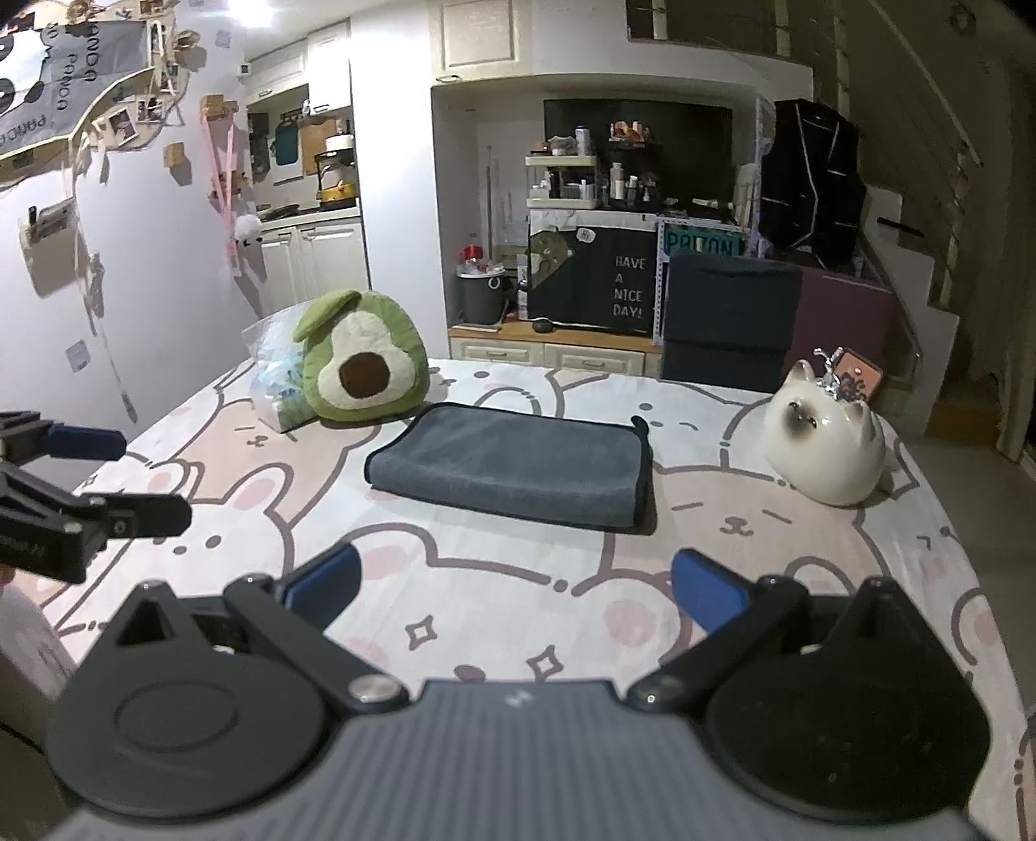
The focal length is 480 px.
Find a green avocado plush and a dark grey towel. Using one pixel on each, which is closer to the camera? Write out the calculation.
Green avocado plush: at (364, 360), depth ≈ 62.2 cm
Dark grey towel: at (461, 457), depth ≈ 55.3 cm
Compare the depths: 55.3 < 62.2
Answer: dark grey towel
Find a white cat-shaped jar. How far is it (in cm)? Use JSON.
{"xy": [825, 442], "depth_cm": 44.6}
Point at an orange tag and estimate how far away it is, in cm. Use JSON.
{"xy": [861, 378], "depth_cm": 45.7}
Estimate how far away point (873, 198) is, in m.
1.457
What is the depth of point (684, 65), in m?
1.440
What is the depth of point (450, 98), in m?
1.948
